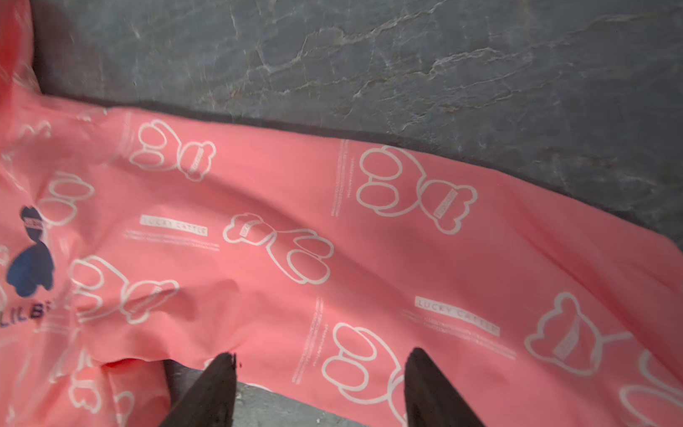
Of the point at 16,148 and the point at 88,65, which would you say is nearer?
the point at 16,148

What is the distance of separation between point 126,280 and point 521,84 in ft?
0.866

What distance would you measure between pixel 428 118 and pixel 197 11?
21.9 centimetres

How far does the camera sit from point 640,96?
16.5cm

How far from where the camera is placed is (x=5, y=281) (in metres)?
0.209

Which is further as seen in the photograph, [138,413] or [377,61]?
[377,61]

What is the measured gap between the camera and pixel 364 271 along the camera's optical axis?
168 mm

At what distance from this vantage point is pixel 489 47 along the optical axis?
7.29 inches

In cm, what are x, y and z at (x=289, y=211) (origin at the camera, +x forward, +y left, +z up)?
(18.2, 3.5, 0.1)

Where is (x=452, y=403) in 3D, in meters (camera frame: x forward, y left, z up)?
(0.073, -0.028, -0.045)

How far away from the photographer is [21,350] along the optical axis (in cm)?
19.5

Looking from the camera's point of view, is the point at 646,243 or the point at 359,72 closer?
the point at 646,243

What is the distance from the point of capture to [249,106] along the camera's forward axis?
0.692ft

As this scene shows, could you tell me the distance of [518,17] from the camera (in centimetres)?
18.6

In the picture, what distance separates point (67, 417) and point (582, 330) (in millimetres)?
279

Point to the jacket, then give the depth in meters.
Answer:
(354, 255), 0.174 meters

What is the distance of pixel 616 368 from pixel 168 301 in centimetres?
23.5

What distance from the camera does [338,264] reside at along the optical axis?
0.555 ft
